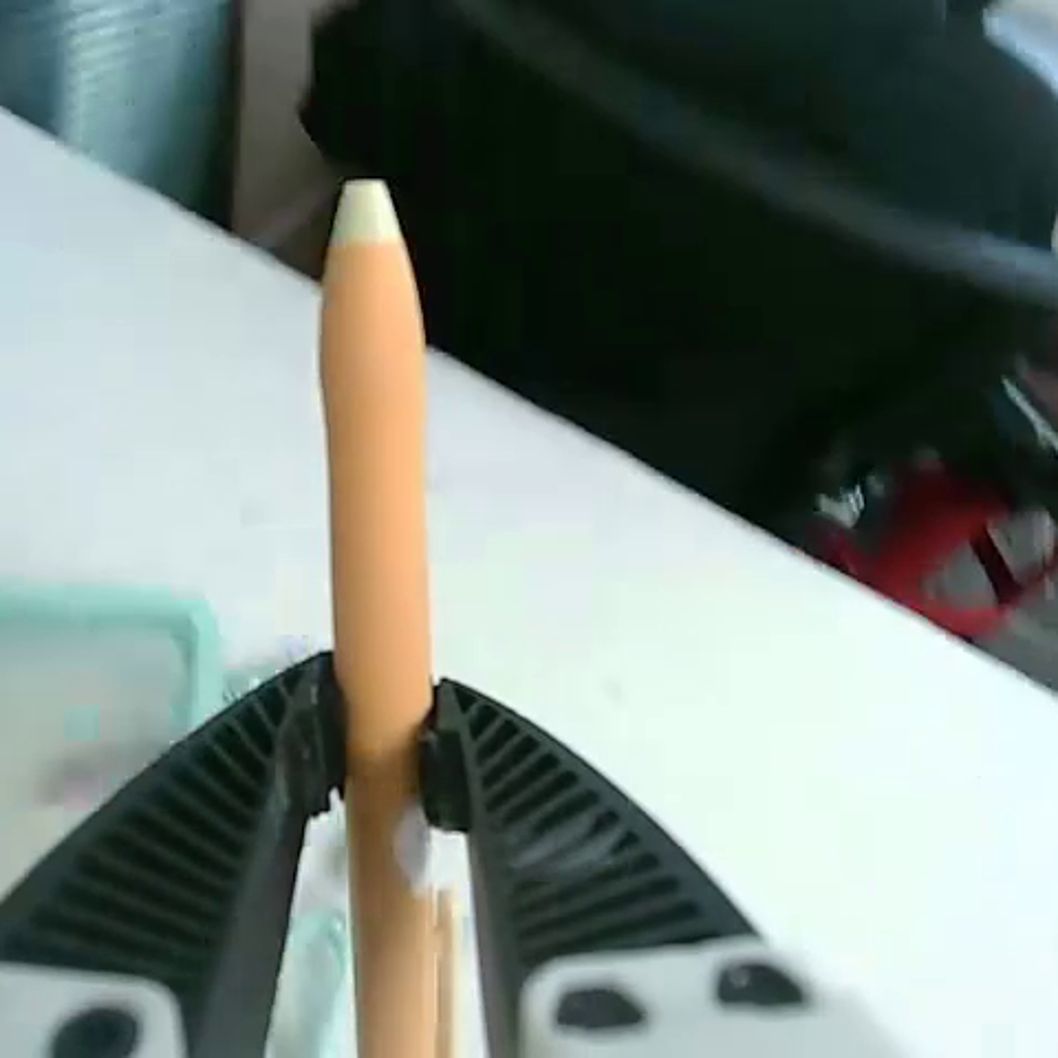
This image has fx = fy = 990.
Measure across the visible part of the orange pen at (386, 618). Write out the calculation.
True size ≈ 1.3 cm
Edges: (334, 620), (429, 618)
Size in pixels = sqrt((429 - 334)^2 + (620 - 618)^2) = 95 px
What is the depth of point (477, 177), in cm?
69.8
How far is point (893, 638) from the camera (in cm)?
51.1
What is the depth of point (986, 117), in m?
0.53
